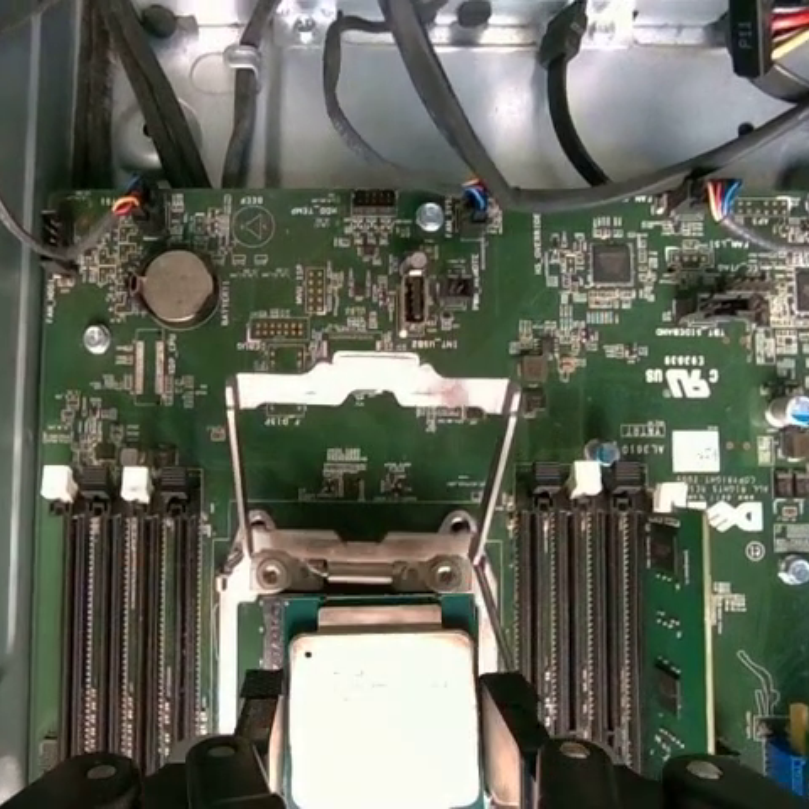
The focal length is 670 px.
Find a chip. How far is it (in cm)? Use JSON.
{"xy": [612, 260], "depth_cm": 18.9}
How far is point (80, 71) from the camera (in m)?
0.210
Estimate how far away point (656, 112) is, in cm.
20.7
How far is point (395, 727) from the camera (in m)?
0.143
